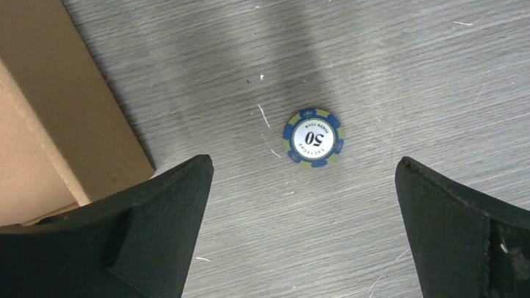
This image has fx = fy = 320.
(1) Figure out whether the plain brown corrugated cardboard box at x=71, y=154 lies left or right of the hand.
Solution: Left.
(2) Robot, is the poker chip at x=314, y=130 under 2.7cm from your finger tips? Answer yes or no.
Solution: No.
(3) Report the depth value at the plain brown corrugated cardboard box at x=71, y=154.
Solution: 14.6cm.
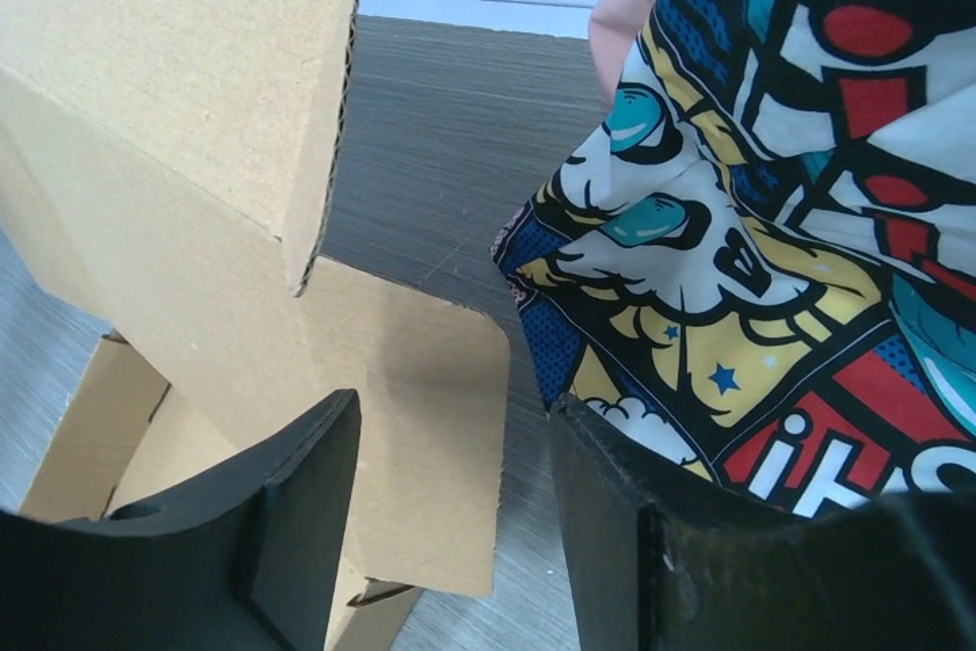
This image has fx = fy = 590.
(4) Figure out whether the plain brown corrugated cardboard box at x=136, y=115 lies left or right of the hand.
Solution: Left.
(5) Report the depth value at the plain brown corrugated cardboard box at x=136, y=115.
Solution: 17.3cm.
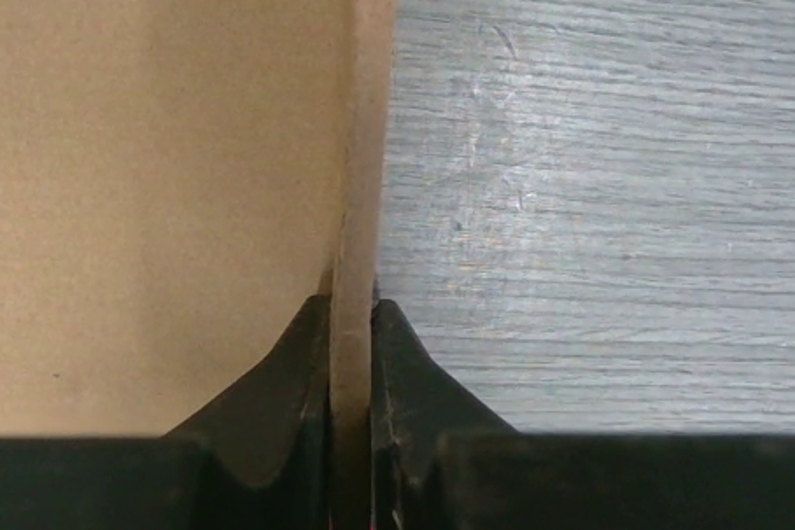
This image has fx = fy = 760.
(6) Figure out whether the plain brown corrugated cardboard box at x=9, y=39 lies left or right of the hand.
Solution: Left.
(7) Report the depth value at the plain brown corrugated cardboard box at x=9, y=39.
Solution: 12.8cm.
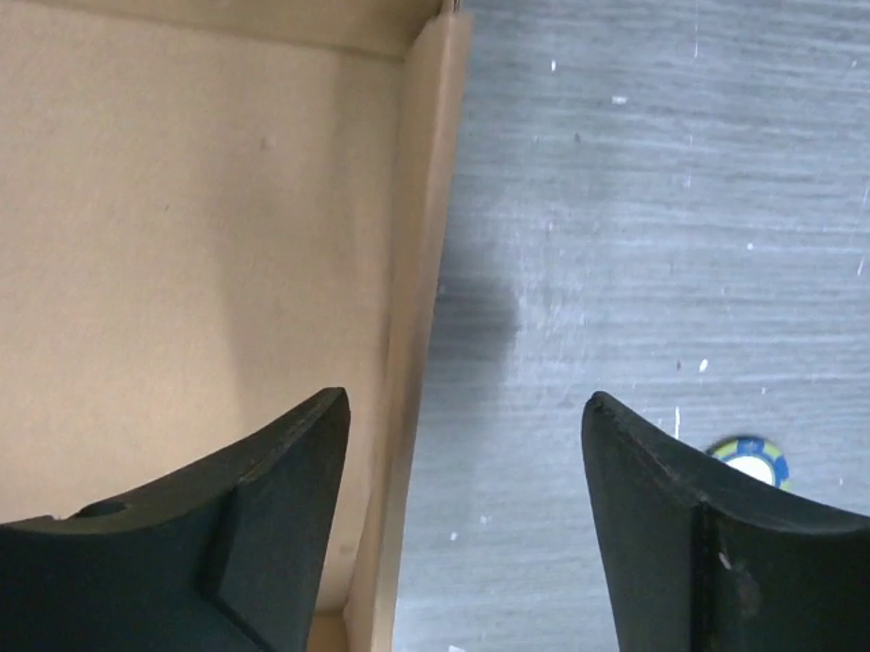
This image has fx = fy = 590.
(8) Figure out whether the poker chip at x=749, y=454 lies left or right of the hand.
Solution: Right.
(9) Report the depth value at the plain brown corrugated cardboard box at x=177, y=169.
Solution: 15.7cm.
